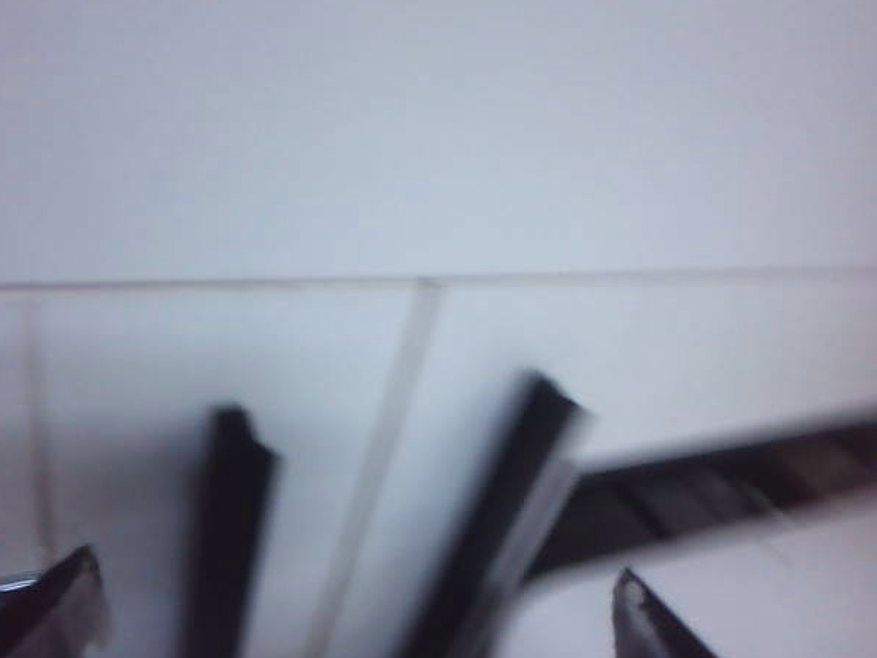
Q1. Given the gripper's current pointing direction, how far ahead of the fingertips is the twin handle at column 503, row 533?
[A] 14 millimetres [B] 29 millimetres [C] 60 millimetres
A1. C

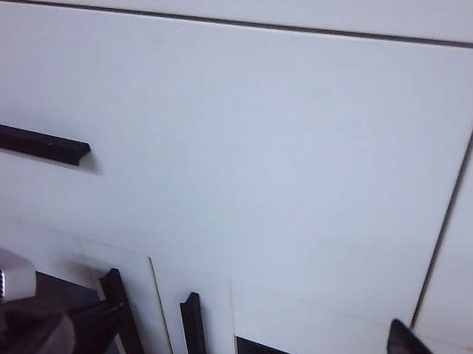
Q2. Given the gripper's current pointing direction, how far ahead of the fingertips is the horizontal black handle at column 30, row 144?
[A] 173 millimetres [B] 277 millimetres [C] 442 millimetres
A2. A

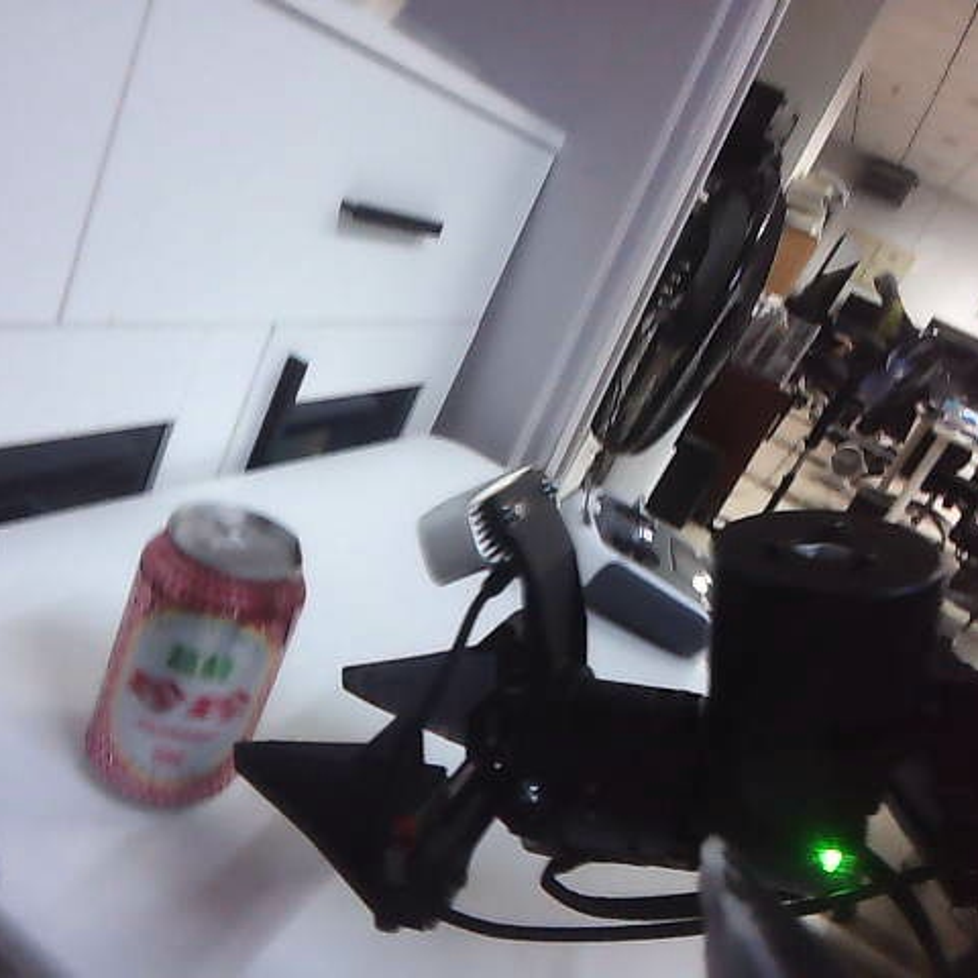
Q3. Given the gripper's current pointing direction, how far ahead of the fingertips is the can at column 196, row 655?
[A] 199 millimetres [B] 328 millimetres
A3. A

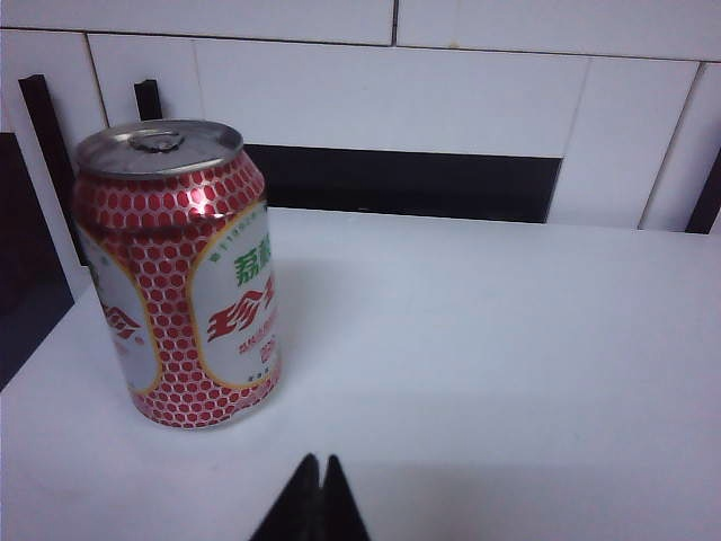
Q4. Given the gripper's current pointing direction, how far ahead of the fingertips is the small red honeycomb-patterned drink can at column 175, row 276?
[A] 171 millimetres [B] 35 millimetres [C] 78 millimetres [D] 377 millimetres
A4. C

